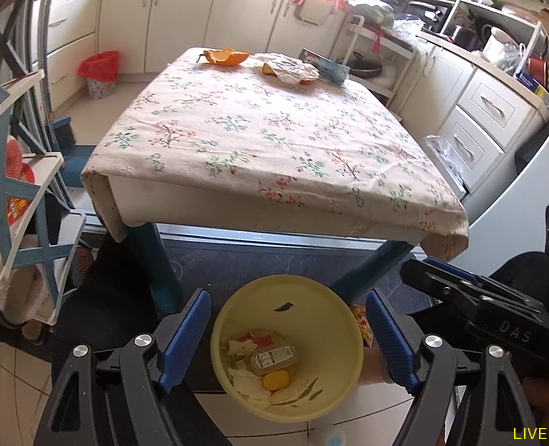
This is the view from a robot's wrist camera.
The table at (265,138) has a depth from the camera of twenty-six centimetres.
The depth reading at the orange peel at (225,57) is forty centimetres.
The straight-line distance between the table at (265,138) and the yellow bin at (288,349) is forty-one centimetres.
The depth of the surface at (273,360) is forty-four centimetres.
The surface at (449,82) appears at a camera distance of seventy-four centimetres.
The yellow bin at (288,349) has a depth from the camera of forty-five centimetres.
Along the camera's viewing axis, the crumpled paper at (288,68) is forty centimetres out.
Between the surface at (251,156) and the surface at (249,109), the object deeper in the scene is the surface at (249,109).
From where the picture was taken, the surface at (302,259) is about seventy centimetres away.
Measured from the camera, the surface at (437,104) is eighty-three centimetres away.
